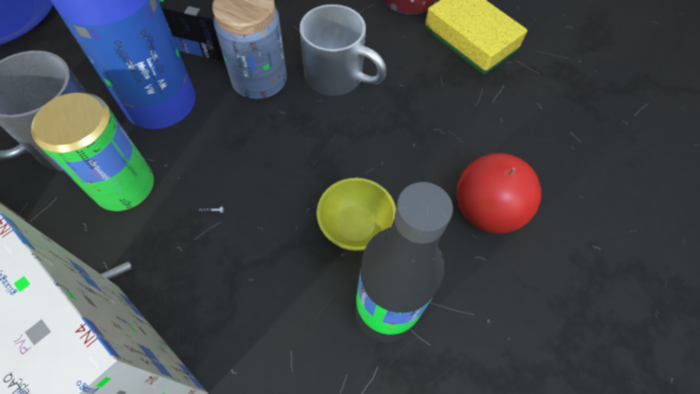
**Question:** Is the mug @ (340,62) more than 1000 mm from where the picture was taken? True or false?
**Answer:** False

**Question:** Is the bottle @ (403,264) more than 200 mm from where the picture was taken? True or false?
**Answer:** True

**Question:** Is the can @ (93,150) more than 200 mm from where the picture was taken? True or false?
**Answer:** True

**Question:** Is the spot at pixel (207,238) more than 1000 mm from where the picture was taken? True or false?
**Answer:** False

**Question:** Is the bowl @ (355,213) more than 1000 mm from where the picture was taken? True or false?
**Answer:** False

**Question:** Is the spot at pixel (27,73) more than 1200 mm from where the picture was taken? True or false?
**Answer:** False

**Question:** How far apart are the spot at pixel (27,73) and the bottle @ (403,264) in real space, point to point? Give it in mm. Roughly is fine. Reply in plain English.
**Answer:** That's roughly 464 mm.

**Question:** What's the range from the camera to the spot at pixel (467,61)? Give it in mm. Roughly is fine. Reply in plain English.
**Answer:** I'd estimate 610 mm.

